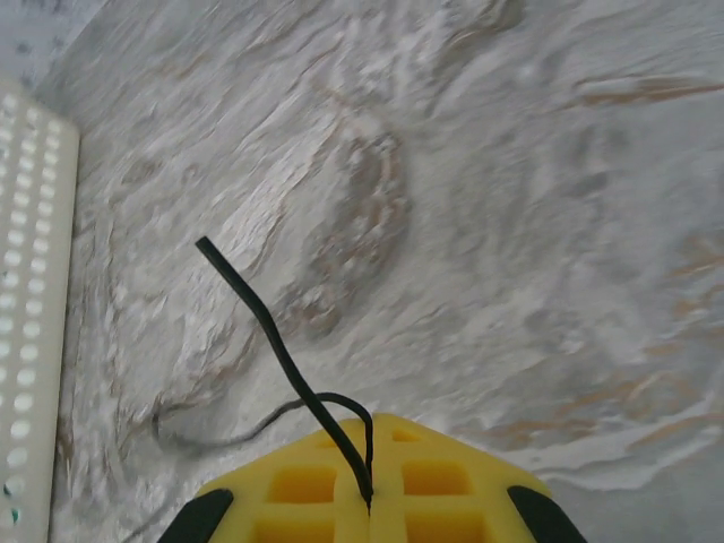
Need to know how much deeper the point at (36, 27) is than the point at (258, 103). Use cm.
15.6cm.
I want to know how far the point at (125, 317) is from the camera. Use cm.
26.7cm.
Looking at this photo, what's the depth of the point at (239, 221)? Use cm.
24.6cm.
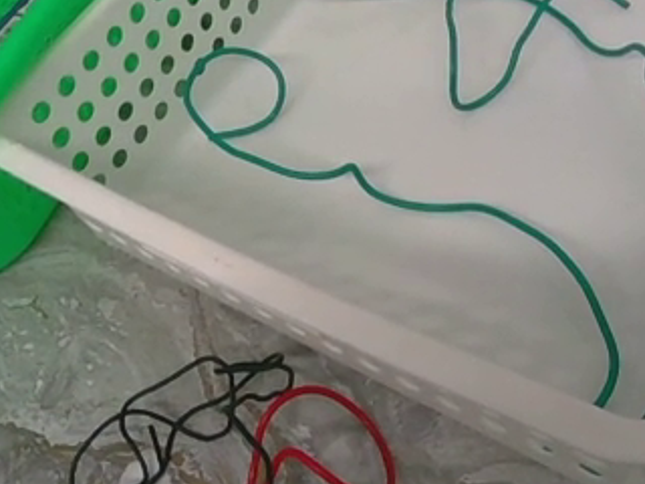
Need to know how much deeper the point at (230, 31) is than the point at (45, 1). Use cm.
8.5cm.
I want to know how far the point at (65, 134) is from the camera. Use cm.
31.4cm.
Looking at this photo, what's the depth of the point at (226, 357)? Use cm.
30.3cm.
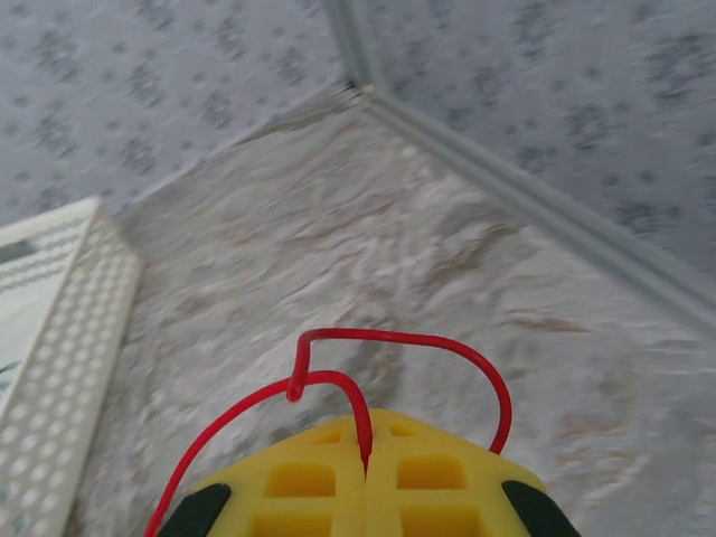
Need to know how much deeper the point at (515, 21) is than the point at (591, 386). Use cm.
9.0cm.
I want to know how far the point at (411, 382) is from the camera. Use cm.
28.8cm.
Looking at this photo, what's the depth of the point at (488, 124)? Use cm.
45.3cm.
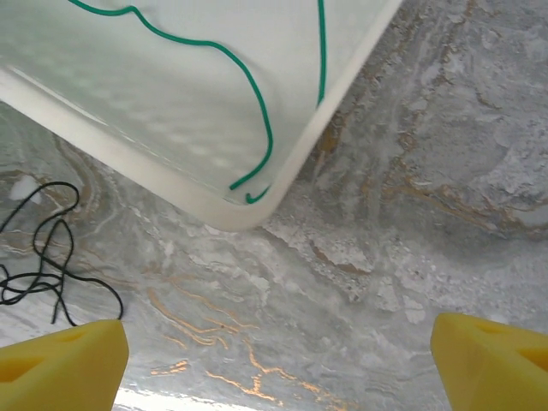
I want to know how far the point at (406, 18) is from the camera. Use cm.
21.5cm.
Looking at this photo, what's the depth of the point at (321, 122)? Use cm.
12.6cm.
